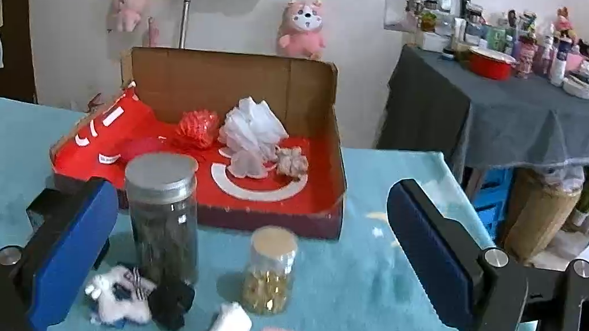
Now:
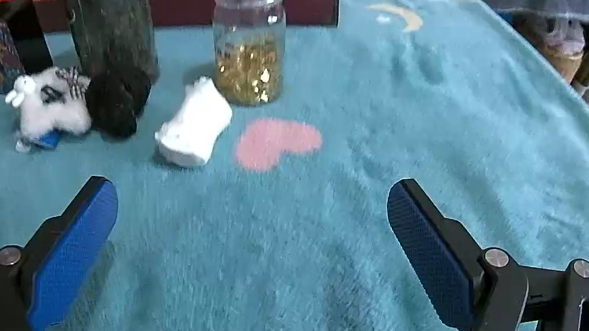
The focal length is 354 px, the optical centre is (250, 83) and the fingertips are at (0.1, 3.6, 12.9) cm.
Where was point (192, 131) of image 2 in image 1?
out of view
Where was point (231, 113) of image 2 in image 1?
[251, 324]
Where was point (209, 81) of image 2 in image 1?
[238, 305]
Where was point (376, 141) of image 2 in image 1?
out of view
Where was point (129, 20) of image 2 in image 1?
[184, 252]
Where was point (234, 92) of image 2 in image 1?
[254, 307]
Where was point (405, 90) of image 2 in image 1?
[376, 308]
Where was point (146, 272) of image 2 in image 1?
out of view
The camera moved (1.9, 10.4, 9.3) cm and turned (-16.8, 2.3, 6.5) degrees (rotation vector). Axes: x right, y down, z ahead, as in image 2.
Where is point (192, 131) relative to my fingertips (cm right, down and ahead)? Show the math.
In image 1: out of view, so can't triangulate
Depth by eye ~ 17.4 cm
Right of the camera = (x - centre x) * depth / focal length = (192 - 250) * 17.4 / 354 = -2.9 cm
Down from the camera = (y - centre y) * depth / focal length = (131 - 83) * 17.4 / 354 = 2.4 cm
Offset = (right, down, depth) - fingertips = (-2.9, 2.4, 17.4) - (0.1, 3.6, 12.9) = (-3.0, -1.2, 4.5) cm
If I closed now, would that point be between the fingertips? no
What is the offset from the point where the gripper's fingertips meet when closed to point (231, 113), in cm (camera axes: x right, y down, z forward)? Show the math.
In image 1: (251, 324)
Lens distortion: too large to triangulate
Depth by eye ~ 20.1 cm
Right of the camera = (x - centre x) * depth / focal length = (231 - 250) * 20.1 / 354 = -1.1 cm
Down from the camera = (y - centre y) * depth / focal length = (113 - 83) * 20.1 / 354 = 1.7 cm
Offset = (right, down, depth) - fingertips = (-1.1, 1.7, 20.1) - (0.1, 3.6, 12.9) = (-1.2, -1.9, 7.2) cm
If I closed now, would that point be between the fingertips? no
